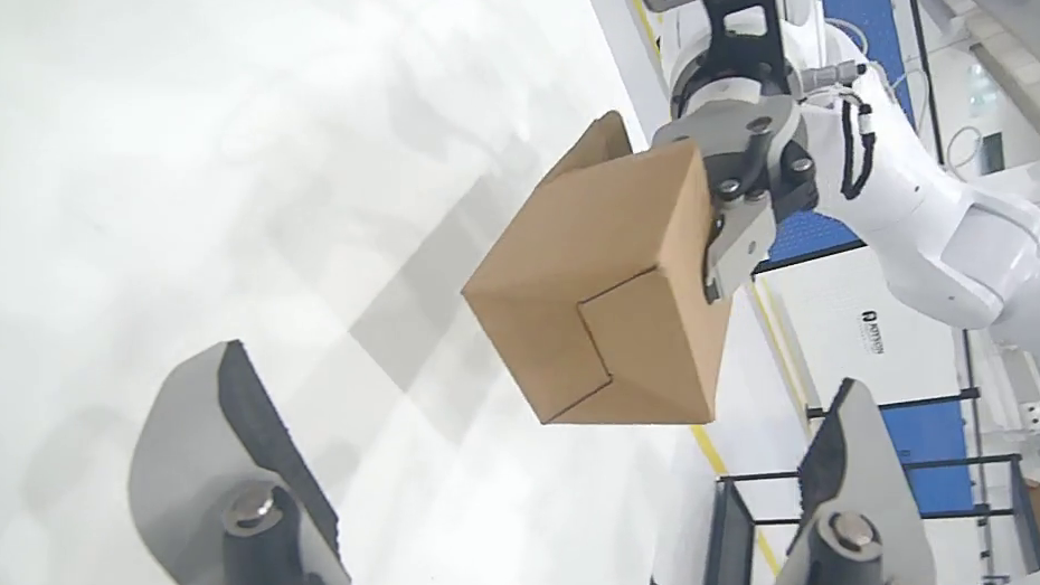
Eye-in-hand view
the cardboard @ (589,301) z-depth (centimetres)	18.4
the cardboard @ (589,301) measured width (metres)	0.086
